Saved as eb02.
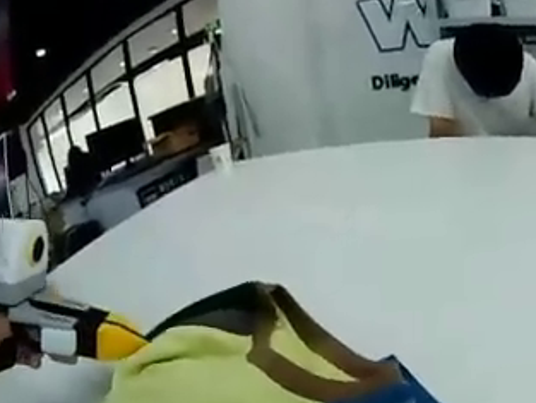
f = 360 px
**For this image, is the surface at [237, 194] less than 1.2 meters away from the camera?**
yes

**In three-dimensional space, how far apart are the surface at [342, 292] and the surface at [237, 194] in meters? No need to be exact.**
0.5

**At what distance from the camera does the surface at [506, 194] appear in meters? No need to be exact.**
0.5

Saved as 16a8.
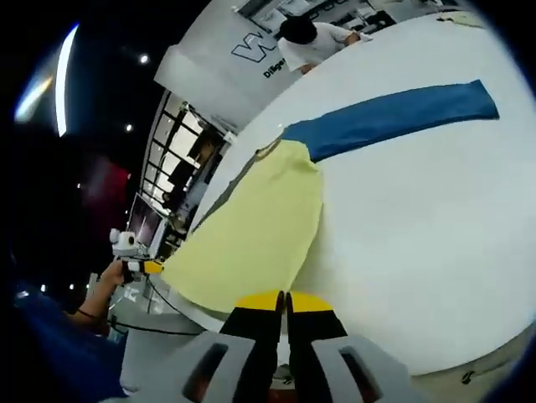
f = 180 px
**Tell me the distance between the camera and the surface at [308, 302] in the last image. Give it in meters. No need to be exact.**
0.1

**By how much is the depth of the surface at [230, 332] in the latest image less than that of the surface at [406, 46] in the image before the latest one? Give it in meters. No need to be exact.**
2.4

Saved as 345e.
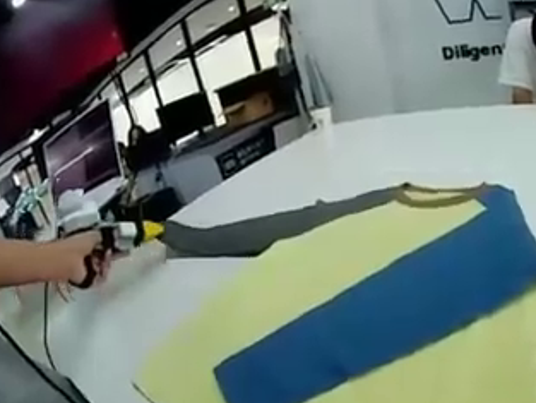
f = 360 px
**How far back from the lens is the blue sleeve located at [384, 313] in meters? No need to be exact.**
0.3

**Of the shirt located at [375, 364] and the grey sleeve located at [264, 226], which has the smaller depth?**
shirt

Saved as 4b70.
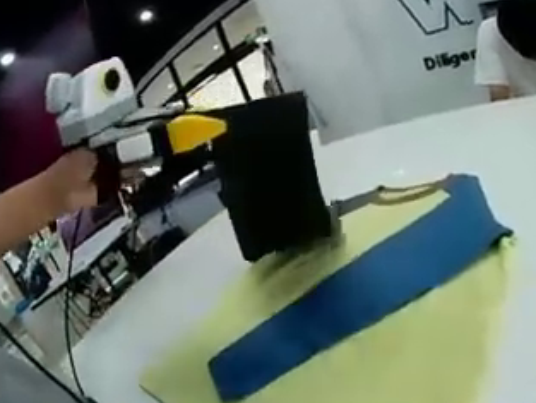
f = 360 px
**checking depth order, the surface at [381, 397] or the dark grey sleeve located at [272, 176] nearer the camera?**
surface at [381, 397]

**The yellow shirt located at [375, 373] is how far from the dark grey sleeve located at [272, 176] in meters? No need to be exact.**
0.2

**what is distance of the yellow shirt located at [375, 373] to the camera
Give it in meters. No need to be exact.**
0.2

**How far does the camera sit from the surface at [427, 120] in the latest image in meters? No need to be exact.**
1.1

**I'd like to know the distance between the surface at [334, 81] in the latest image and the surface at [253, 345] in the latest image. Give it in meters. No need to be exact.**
3.0

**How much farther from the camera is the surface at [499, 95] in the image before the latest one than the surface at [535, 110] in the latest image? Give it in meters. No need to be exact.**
1.6

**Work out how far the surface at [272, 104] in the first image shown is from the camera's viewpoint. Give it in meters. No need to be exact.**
2.8

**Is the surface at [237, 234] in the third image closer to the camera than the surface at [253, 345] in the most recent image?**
no

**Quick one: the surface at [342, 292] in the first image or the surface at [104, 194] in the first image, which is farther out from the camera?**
surface at [104, 194] in the first image

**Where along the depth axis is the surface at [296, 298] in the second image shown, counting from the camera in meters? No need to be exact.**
0.1

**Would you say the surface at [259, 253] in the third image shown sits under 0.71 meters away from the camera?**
yes

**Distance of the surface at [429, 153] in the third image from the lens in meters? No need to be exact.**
0.7

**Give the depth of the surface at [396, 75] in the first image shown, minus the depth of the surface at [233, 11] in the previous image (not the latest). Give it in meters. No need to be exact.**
-1.7

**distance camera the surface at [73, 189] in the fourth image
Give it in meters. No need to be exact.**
0.3

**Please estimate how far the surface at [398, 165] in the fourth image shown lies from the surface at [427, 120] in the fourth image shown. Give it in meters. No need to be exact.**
0.5

